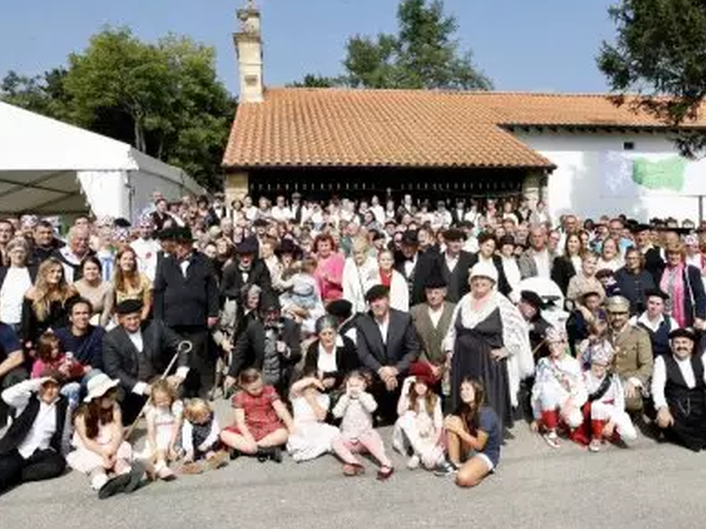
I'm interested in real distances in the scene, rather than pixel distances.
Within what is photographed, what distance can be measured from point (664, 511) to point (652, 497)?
21 centimetres

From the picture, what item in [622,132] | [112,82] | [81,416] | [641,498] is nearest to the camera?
[641,498]

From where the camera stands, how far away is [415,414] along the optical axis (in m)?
4.93

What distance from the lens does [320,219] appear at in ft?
42.3

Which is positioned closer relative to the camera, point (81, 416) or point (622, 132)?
point (81, 416)

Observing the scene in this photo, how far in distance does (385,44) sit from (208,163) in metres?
21.1

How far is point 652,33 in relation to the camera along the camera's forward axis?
12407 millimetres

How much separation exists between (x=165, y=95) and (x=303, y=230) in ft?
91.4

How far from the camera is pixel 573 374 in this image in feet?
17.3

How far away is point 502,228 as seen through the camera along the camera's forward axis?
8.68m

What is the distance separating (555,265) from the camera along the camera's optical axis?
704cm

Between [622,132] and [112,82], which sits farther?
[112,82]

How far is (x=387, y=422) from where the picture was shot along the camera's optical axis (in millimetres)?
5764

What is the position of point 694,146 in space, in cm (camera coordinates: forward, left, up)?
(1757, -972, 335)

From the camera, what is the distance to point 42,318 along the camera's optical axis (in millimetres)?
5904

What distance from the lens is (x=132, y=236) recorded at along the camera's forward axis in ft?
26.5

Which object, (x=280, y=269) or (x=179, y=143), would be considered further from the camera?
(x=179, y=143)

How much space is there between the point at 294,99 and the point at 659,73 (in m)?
12.5

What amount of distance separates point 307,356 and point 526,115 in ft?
54.5

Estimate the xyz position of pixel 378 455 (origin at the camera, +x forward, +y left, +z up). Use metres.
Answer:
(4.71, -0.20, -1.42)

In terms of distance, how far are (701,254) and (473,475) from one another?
14.4ft

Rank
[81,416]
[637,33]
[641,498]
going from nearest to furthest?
[641,498]
[81,416]
[637,33]

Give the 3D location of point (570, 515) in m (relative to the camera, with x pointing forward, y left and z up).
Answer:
(3.91, -1.37, -1.58)
